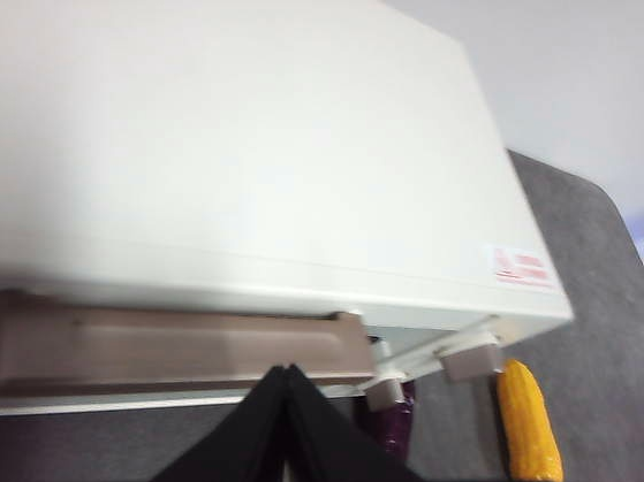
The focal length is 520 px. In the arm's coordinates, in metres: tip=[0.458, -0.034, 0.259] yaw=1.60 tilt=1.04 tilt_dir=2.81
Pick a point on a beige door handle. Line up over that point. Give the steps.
Beige door handle: at (173, 351)
Spot straight below the gripper: (221, 441)
Gap right in the picture ≈ -0.014 m
Gap up in the picture ≈ 0.028 m
Picture right, in the arm's axes = (cos(yaw), sin(yaw)) = (cos(1.60), sin(1.60)) = (-0.029, 1.000)
Picture up, in the arm's axes = (-sin(yaw), cos(yaw)) = (-1.000, -0.029)
Move = gap right × picture right + gap up × picture up = -0.014 × (-0.029, 1.000) + 0.028 × (-1.000, -0.029) = (-0.028, -0.015) m
Target = tip + move = (0.458, -0.034) + (-0.028, -0.015) = (0.430, -0.049) m
Length of the move = √((-0.028)² + (-0.015)²) = 0.032 m
Lined up before the move (within 0.02 m)? 0.032 ≥ 0.02, so no
